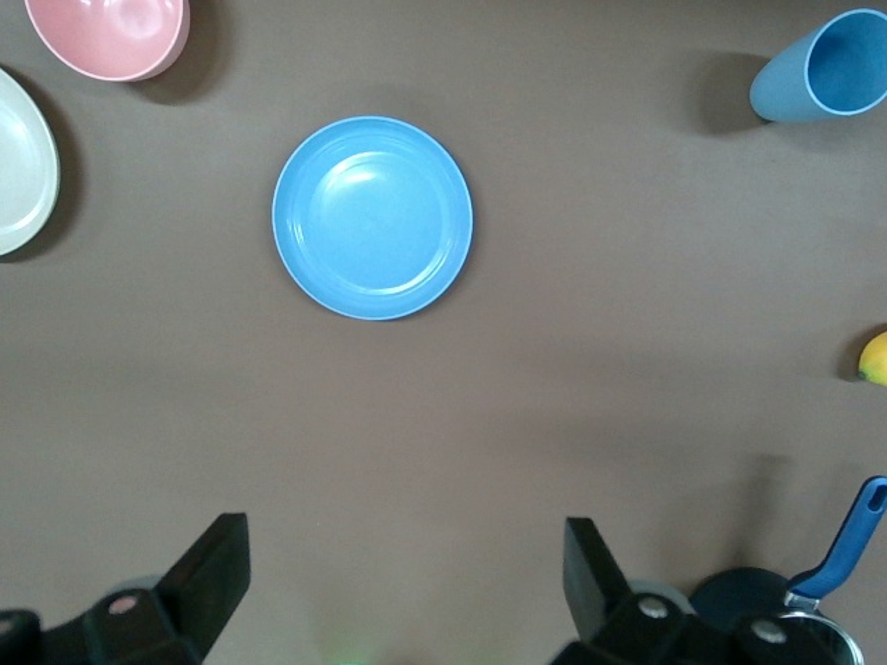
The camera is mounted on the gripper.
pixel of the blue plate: (370, 218)
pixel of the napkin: Not in view.
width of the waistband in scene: Not visible.
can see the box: No.
